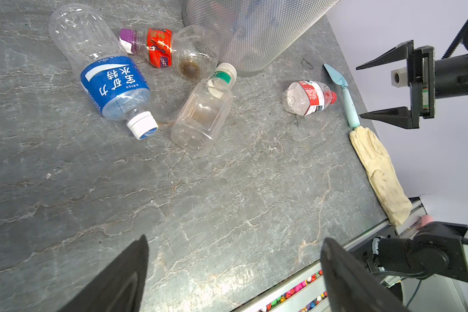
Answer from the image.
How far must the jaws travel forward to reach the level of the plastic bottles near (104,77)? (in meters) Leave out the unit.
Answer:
0.174
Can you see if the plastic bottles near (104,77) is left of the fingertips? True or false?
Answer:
True.
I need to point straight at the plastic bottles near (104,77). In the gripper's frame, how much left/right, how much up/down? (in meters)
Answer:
left 0.138, up 0.040
